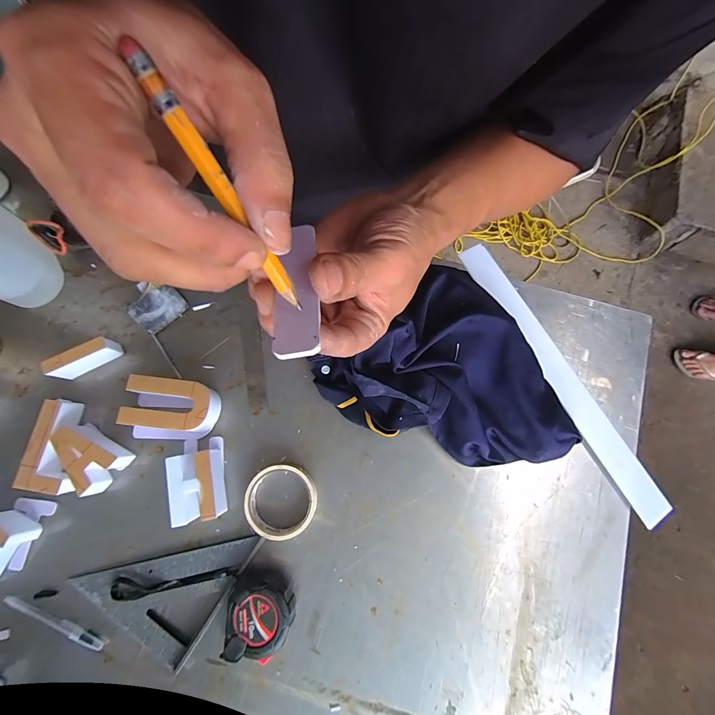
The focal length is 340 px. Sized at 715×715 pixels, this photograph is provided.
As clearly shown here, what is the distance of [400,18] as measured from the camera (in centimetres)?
17.9

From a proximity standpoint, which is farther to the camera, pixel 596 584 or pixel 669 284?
pixel 669 284

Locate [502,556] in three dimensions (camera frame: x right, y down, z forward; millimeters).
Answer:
(192, 264, 458)

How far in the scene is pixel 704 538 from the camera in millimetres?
1234

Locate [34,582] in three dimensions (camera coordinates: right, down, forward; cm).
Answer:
(-41.9, 29.2, 44.7)

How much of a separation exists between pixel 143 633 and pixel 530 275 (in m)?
1.557

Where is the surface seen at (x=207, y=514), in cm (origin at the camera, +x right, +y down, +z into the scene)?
(-18.1, 18.9, 41.6)

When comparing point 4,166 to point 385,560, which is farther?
point 4,166

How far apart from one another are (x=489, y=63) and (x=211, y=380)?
18.25 inches

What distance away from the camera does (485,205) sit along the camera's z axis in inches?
10.38

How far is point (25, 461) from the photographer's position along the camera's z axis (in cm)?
42.8

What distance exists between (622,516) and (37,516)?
2.611 feet

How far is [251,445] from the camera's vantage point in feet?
1.573

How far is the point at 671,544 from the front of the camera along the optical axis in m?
1.253

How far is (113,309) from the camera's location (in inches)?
20.43

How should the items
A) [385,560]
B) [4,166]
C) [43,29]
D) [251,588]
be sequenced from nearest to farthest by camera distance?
1. [43,29]
2. [251,588]
3. [385,560]
4. [4,166]

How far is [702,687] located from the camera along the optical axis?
111.0 centimetres

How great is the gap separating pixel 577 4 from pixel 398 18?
86mm

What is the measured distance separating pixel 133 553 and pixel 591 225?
187.5 centimetres

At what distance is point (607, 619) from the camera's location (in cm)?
44.2

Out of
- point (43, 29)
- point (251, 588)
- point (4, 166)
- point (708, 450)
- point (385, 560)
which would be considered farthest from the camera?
point (708, 450)

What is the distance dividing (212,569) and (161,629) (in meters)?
0.090
